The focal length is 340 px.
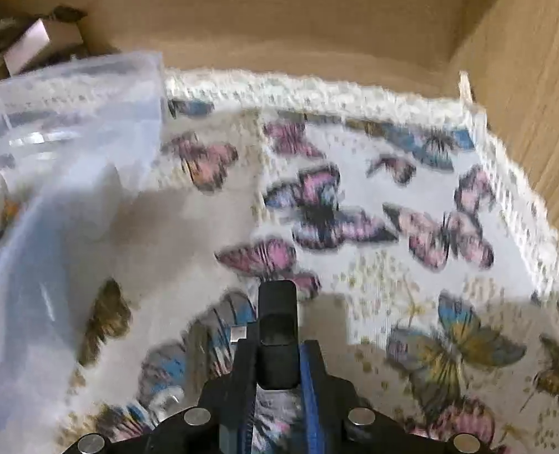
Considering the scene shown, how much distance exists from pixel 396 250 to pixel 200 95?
0.227 m

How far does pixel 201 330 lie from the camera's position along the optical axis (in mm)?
148

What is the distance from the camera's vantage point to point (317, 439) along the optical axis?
0.212 ft

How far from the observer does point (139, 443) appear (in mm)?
61

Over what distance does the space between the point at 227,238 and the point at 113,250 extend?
6.6 centimetres

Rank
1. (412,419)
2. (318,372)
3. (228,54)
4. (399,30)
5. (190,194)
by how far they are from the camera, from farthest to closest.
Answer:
(228,54) → (399,30) → (190,194) → (412,419) → (318,372)

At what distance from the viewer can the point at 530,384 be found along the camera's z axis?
0.389ft

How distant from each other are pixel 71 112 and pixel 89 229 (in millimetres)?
206

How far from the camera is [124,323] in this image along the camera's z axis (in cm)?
14.6

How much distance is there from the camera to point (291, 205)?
212mm

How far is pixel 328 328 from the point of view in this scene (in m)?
0.152

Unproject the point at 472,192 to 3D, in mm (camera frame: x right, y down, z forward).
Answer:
(147, -30, 234)

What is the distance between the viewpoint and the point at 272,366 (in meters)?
0.113

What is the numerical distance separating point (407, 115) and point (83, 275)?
0.286 m

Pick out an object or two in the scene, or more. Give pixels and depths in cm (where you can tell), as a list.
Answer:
- small black block (277, 327): 12.0 cm
- butterfly cloth (449, 211): 21.8 cm
- clear plastic box (61, 189)

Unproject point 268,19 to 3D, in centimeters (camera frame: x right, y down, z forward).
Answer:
(-1.1, -22.8, 32.5)

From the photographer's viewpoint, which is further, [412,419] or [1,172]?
[1,172]

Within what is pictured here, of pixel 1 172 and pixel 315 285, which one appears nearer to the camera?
pixel 315 285
